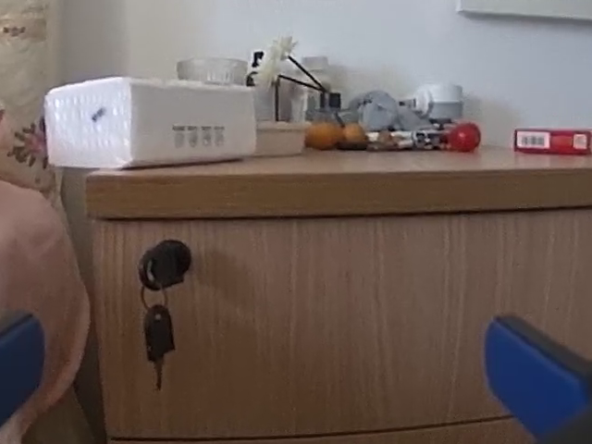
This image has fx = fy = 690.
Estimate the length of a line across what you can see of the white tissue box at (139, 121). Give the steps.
Real size ≈ 15.9 cm
Endpoints: (45, 127), (254, 115)
Apparent size = √((254 - 45)² + (127 - 115)²) = 209 px
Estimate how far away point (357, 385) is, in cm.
41.4
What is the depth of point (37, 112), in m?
0.71
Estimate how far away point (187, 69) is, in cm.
73.0
